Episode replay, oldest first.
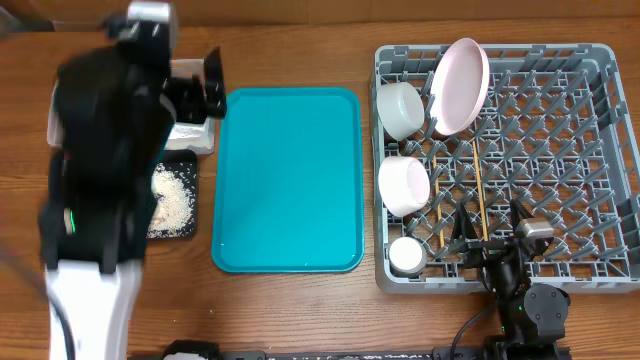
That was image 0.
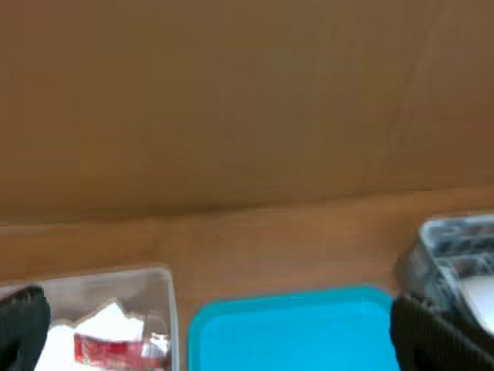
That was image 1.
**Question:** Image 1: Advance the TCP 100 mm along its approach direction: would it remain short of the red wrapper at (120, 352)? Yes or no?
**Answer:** yes

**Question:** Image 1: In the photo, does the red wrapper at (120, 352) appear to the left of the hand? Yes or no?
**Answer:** yes

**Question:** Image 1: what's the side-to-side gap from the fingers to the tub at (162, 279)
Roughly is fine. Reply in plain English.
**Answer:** Best guess: 79 mm to the left.

